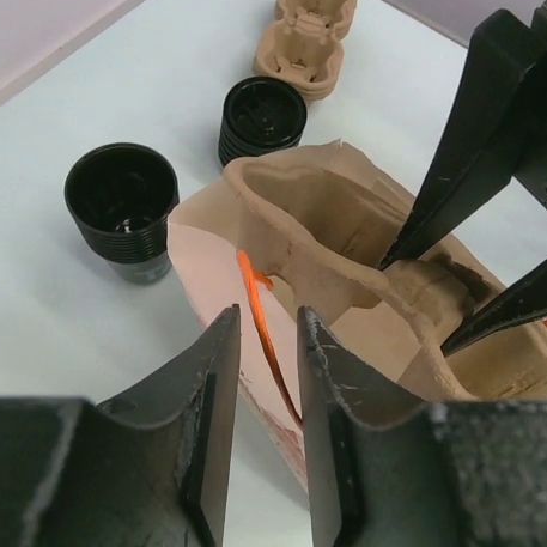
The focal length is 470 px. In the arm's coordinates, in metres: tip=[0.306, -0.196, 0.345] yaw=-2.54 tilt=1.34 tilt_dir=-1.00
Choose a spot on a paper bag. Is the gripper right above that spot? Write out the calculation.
Paper bag: at (314, 212)
Where the gripper would land: (234, 433)
Offset right in the image ≈ 0.035 m
Offset up in the image ≈ 0.091 m
Image right, in the arm's axes = (cos(yaw), sin(yaw)) = (cos(-2.54), sin(-2.54)) = (-0.824, -0.566)
Image up, in the arm's axes = (-sin(yaw), cos(yaw)) = (0.566, -0.824)
Move = offset right · image right + offset up · image up = 0.035 · (-0.824, -0.566) + 0.091 · (0.566, -0.824) = (0.023, -0.095) m
Goal = tip + move = (0.306, -0.196) + (0.023, -0.095) = (0.329, -0.291) m
Length of the move = √(0.023² + (-0.095)²) = 0.098 m
Lined up (within 0.02 m)? 0.098 ≥ 0.02, so no
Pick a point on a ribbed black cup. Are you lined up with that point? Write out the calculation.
Ribbed black cup: at (263, 110)
Where the gripper would land: (234, 433)
Offset right in the image ≈ 0.021 m
Offset up in the image ≈ 0.333 m
Image right, in the arm's axes = (cos(yaw), sin(yaw)) = (cos(-2.54), sin(-2.54)) = (-0.824, -0.566)
Image up, in the arm's axes = (-sin(yaw), cos(yaw)) = (0.566, -0.824)
Move = offset right · image right + offset up · image up = 0.021 · (-0.824, -0.566) + 0.333 · (0.566, -0.824) = (0.171, -0.286) m
Goal = tip + move = (0.306, -0.196) + (0.171, -0.286) = (0.477, -0.482) m
Length of the move = √(0.171² + (-0.286)²) = 0.333 m
Lined up (within 0.02 m)? 0.333 ≥ 0.02, so no
